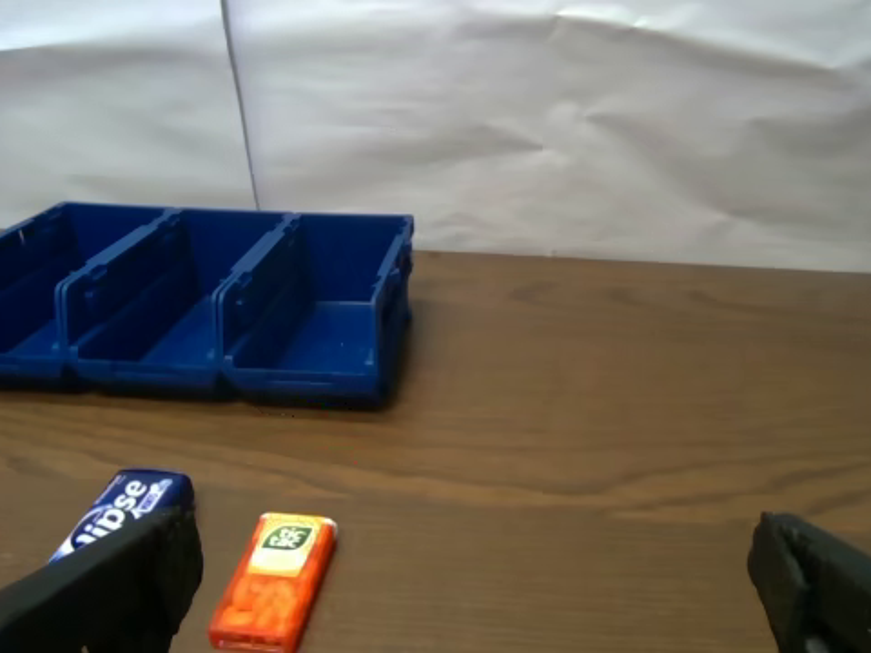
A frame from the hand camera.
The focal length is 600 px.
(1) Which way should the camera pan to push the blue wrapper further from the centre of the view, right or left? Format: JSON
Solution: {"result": "right"}
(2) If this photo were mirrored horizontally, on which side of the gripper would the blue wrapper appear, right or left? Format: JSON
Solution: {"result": "right"}
